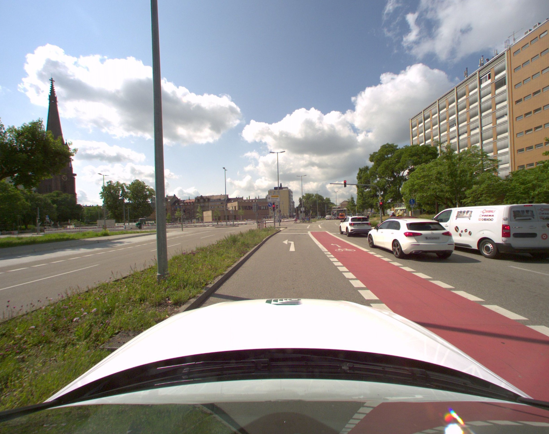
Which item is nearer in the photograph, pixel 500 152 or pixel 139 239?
pixel 139 239

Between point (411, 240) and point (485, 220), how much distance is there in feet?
9.82

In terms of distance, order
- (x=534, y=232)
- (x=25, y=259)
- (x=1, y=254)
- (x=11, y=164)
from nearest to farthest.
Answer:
(x=534, y=232)
(x=25, y=259)
(x=1, y=254)
(x=11, y=164)

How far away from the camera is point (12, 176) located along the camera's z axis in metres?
17.8

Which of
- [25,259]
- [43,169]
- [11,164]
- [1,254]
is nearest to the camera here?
[25,259]

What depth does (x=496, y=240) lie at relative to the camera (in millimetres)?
7098

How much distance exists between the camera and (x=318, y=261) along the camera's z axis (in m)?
7.36

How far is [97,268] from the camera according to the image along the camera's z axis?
24.4 feet

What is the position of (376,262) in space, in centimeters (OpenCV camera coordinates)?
(336, 147, 701)

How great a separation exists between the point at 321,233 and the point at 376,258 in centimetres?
1199

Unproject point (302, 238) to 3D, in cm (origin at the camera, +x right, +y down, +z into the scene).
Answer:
(202, 151, 1518)

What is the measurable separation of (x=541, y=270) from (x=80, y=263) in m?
15.3

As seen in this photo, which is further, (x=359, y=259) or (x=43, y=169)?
(x=43, y=169)

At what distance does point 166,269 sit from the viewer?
4.94m

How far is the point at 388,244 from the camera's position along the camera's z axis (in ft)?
28.0

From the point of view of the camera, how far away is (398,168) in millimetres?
50824

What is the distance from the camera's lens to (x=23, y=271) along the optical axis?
793 cm

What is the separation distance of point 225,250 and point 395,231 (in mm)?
6622

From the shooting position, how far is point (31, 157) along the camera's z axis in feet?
58.2

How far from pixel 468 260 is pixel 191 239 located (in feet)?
52.6

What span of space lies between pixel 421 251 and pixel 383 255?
131cm

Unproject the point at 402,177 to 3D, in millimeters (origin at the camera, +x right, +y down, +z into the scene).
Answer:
(31361, -9607, 52124)
